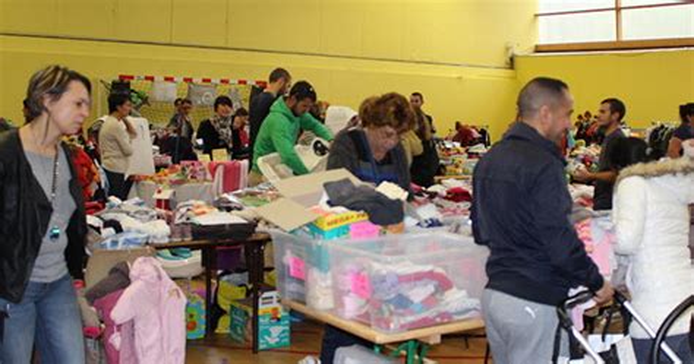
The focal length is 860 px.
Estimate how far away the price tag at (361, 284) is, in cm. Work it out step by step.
Endpoints: (361, 273), (361, 298)
True size ≈ 8.4 cm
Size in pixels = 298 - 273 = 25 px
Depth = focal length * true size / size in pixels = 860 * 8.4 / 25 = 289.0 cm
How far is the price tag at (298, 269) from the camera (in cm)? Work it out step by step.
Endpoints: (296, 256), (297, 279)
True size ≈ 8.2 cm
Size in pixels = sqrt((297 - 296)^2 + (279 - 256)^2) = 23 px
Depth = focal length * true size / size in pixels = 860 * 8.2 / 23 = 306.6 cm
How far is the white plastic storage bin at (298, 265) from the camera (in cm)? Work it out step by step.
Endpoints: (272, 230), (331, 309)
True size ≈ 35.8 cm
Size in pixels = sqrt((331 - 272)^2 + (309 - 230)^2) = 99 px
Depth = focal length * true size / size in pixels = 860 * 35.8 / 99 = 311.0 cm
